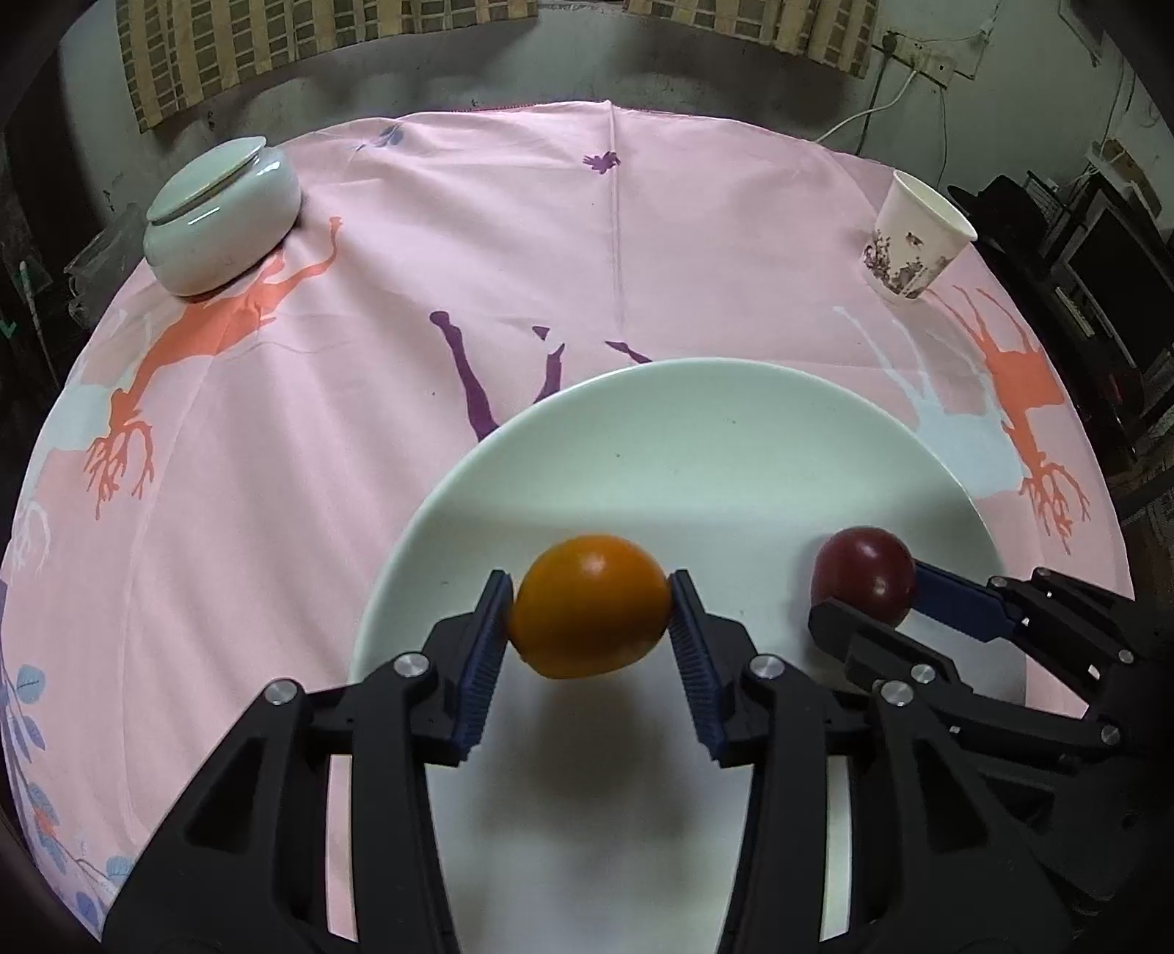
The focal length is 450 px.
the orange fruit at (593,604) aperture needed (m):
0.040
the white plate at (588,829) depth (m):
0.111
more distant of the pink patterned cloth at (234,459) / the orange fruit at (593,604):
pink patterned cloth
